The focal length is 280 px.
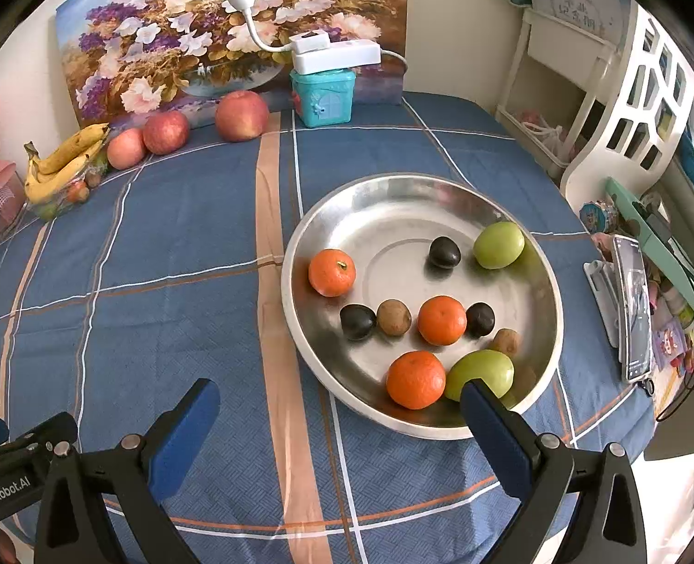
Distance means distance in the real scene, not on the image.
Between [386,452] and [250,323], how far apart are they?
0.14m

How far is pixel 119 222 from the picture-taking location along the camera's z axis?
0.867 feet

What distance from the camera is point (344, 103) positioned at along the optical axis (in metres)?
0.34

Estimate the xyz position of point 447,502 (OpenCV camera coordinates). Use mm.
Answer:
(71, 150, 141)

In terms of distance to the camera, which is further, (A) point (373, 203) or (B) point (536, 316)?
(A) point (373, 203)

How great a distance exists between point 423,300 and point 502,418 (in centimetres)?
15.7

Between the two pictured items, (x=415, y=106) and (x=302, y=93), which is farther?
(x=415, y=106)

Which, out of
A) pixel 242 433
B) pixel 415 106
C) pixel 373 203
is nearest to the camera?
pixel 242 433

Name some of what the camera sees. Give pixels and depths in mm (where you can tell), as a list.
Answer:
- bananas (63, 160)
- steel tray (302, 241): 215 mm

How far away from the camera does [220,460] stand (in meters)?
0.15

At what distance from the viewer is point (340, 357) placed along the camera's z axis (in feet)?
0.63

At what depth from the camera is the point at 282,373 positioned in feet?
0.62

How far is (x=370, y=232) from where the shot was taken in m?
0.26

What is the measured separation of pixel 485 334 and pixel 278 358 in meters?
0.16

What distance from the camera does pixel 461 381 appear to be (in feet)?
0.55

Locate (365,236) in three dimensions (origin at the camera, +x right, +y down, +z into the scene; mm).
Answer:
(17, -42, 255)

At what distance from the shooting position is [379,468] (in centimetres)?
15.7

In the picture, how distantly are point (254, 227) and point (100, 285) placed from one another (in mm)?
188
